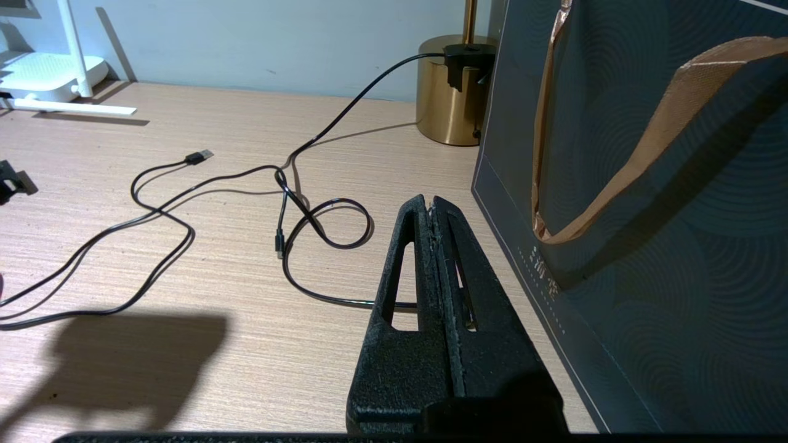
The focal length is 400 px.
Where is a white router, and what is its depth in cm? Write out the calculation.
Location: (47, 79)
Edge pixels: (13, 108), (96, 56)
Span in pixels = √((96 - 13)² + (108 - 56)²) = 98 px
Actual span ≈ 14.1 cm
Distance from the camera = focal length · actual span / span in pixels = 400 · 14.1 / 98 = 57.6 cm
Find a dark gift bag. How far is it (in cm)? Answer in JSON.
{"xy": [622, 142], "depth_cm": 21.4}
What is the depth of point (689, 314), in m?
0.19
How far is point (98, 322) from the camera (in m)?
0.32
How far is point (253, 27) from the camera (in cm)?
56.8
